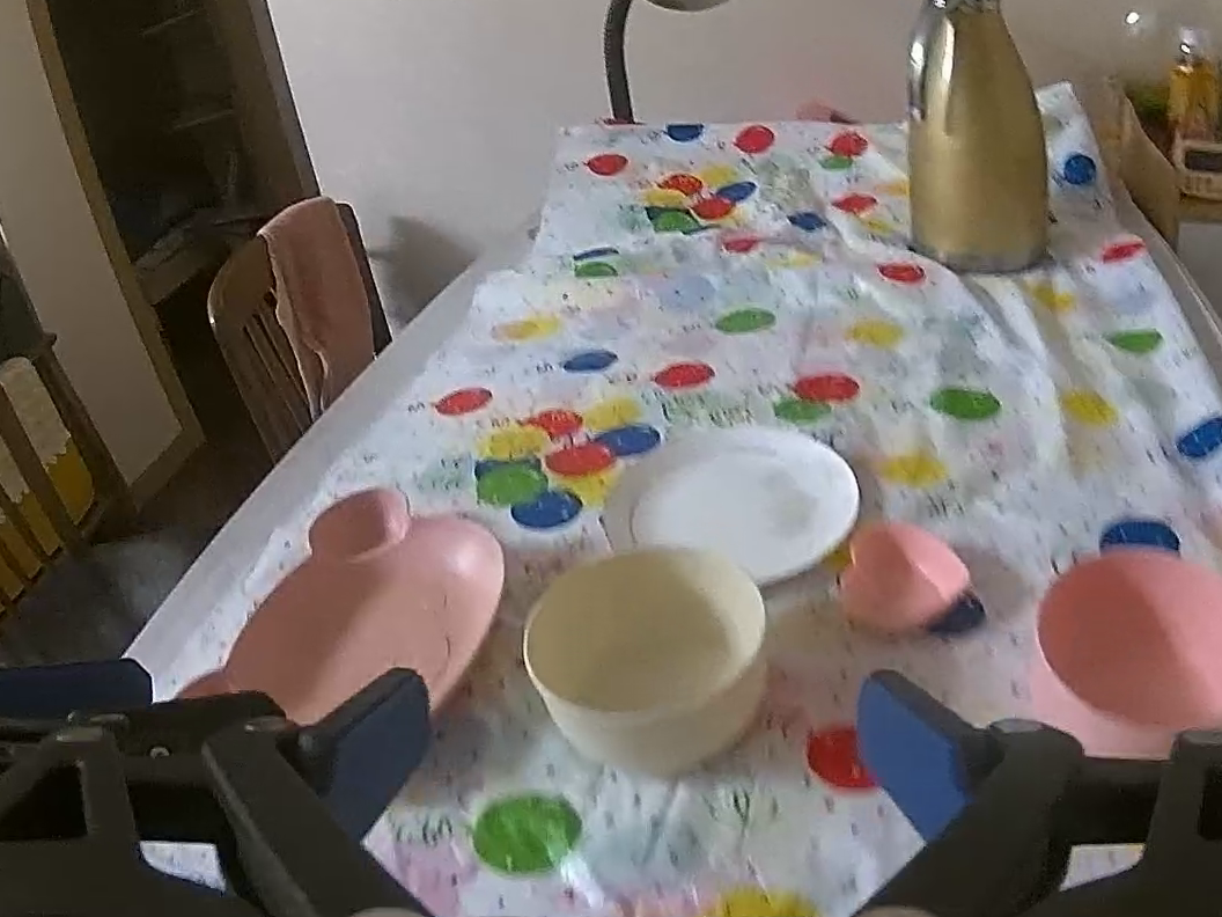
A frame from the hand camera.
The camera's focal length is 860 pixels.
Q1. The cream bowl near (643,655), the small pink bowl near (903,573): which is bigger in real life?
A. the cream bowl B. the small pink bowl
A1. A

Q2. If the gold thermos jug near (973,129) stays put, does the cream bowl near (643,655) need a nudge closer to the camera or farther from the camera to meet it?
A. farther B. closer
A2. A

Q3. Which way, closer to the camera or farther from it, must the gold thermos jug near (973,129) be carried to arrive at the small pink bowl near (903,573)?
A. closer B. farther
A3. A

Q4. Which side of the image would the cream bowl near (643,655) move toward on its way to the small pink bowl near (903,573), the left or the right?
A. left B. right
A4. B

